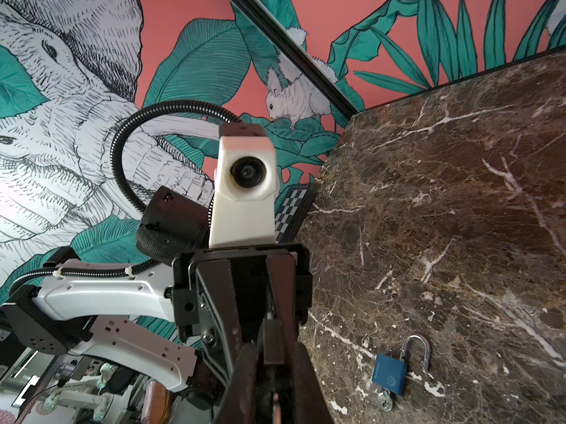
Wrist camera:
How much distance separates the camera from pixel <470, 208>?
34.3 cm
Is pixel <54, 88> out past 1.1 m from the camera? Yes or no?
No
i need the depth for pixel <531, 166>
31.3 cm
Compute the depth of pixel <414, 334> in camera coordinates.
30.7 cm
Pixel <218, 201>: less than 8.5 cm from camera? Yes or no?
No
